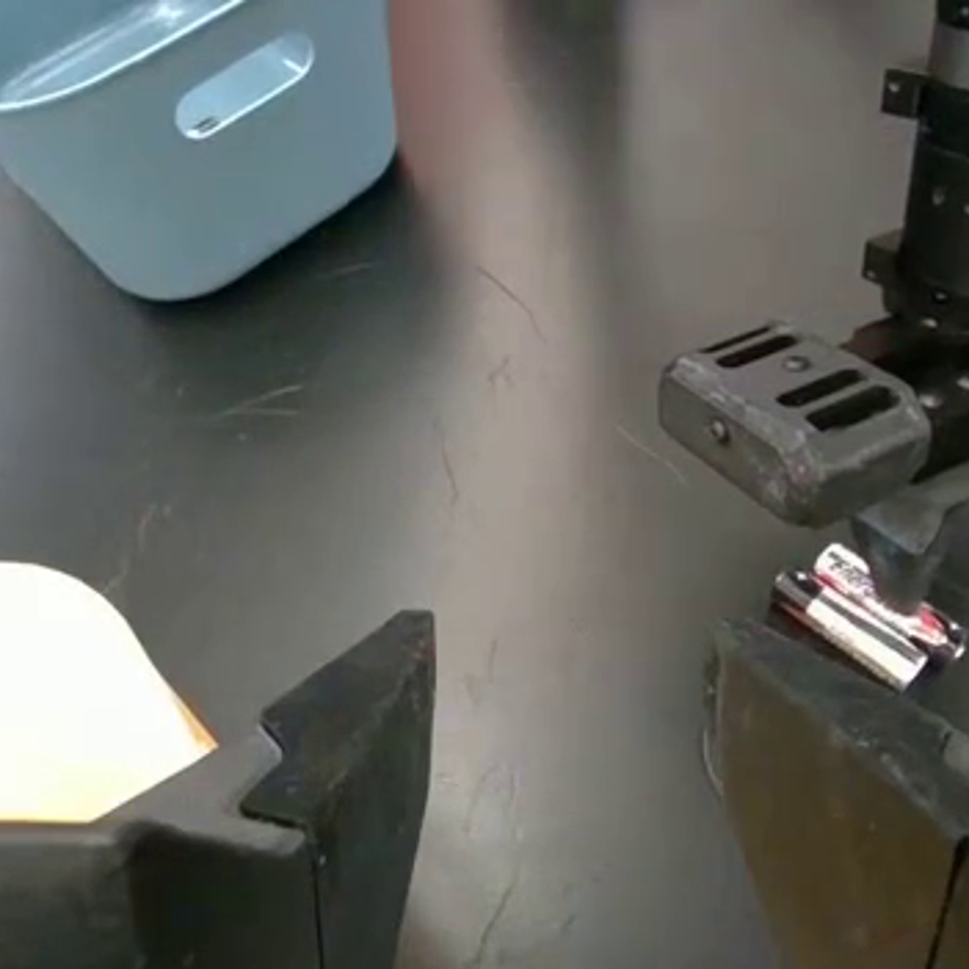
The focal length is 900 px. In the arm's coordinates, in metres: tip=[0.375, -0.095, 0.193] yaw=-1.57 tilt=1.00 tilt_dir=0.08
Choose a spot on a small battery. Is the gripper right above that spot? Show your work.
Small battery: at (895, 644)
Going straight down, the gripper lands at: (608, 961)
Offset right in the image ~ 0.100 m
Offset up in the image ~ 0.088 m
Image right, in the arm's axes = (cos(yaw), sin(yaw)) = (cos(-1.57), sin(-1.57)) = (0.001, -1.000)
Image up, in the arm's axes = (-sin(yaw), cos(yaw)) = (1.000, 0.001)
Move = offset right * image right + offset up * image up = 0.100 * (0.001, -1.000) + 0.088 * (1.000, 0.001) = (0.088, -0.100) m
Goal = tip + move = (0.375, -0.095) + (0.088, -0.100) = (0.463, -0.195) m
Length of the move = sqrt(0.088**2 + (-0.100)**2) = 0.133 m
Lined up (within 0.02 m)? 0.133 >= 0.02, so no
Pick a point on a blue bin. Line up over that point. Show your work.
Blue bin: at (183, 120)
Going straight down, the gripper lands at: (608, 961)
Offset right in the image ~ -0.150 m
Offset up in the image ~ 0.300 m
Image right, in the arm's axes = (cos(yaw), sin(yaw)) = (cos(-1.57), sin(-1.57)) = (0.001, -1.000)
Image up, in the arm's axes = (-sin(yaw), cos(yaw)) = (1.000, 0.001)
Move = offset right * image right + offset up * image up = -0.150 * (0.001, -1.000) + 0.300 * (1.000, 0.001) = (0.300, 0.150) m
Goal = tip + move = (0.375, -0.095) + (0.300, 0.150) = (0.675, 0.055) m
Length of the move = sqrt(0.300**2 + 0.150**2) = 0.335 m
Lined up before moving (within 0.02 m)? 0.335 >= 0.02, so no
